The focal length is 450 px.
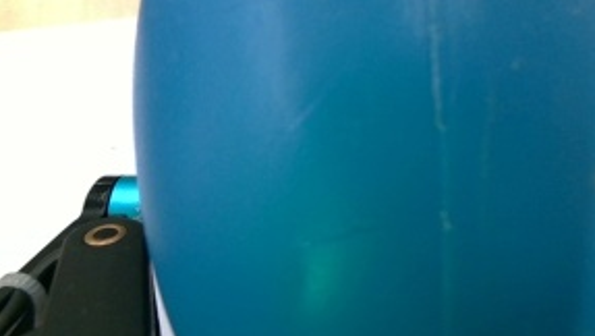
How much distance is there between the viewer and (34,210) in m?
0.281

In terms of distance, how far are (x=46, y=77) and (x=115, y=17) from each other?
0.099m

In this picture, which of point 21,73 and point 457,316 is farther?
point 21,73

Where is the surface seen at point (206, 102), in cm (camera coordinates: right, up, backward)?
(-1.2, 0.9, -6.1)

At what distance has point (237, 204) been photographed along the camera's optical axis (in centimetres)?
6.1

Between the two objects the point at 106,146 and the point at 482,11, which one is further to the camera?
the point at 106,146

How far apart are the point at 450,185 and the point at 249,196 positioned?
0.084ft

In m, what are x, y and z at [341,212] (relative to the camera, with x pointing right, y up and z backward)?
(0.005, -0.006, -0.057)

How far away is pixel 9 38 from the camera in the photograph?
1.233 ft

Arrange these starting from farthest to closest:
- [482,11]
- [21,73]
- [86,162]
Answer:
[21,73], [86,162], [482,11]

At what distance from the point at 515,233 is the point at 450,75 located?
22mm

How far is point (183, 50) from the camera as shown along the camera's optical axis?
0.207 ft

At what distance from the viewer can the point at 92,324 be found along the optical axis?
0.065 metres

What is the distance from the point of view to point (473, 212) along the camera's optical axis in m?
0.056

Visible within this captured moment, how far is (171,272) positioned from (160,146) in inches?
0.79

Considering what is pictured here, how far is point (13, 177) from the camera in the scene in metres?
0.295

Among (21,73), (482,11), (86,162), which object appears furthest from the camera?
(21,73)

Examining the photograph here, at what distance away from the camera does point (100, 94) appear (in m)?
0.335

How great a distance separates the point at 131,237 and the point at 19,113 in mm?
300

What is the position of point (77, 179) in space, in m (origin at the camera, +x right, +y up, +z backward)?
(-0.142, -0.007, -0.293)

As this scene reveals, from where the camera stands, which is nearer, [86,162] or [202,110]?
[202,110]

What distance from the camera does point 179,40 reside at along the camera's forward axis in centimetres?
6.3
